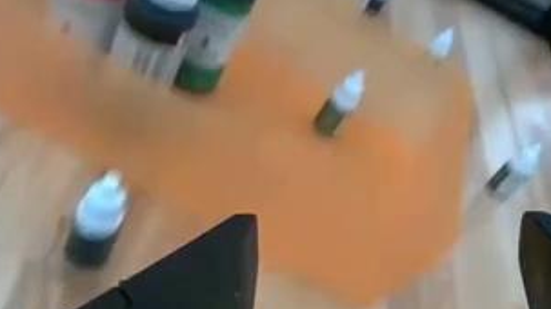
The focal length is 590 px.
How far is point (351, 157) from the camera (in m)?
0.42
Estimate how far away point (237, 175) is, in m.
0.28
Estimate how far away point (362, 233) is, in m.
0.28
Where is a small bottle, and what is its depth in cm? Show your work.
Location: (342, 100)
Edges: (320, 134), (363, 73)
Apparent size = √((363 - 320)² + (134 - 73)²) = 75 px
Real size ≈ 5.4 cm
Distance = focal length · real size / apparent size = 590 · 5.4 / 75 = 42.5 cm
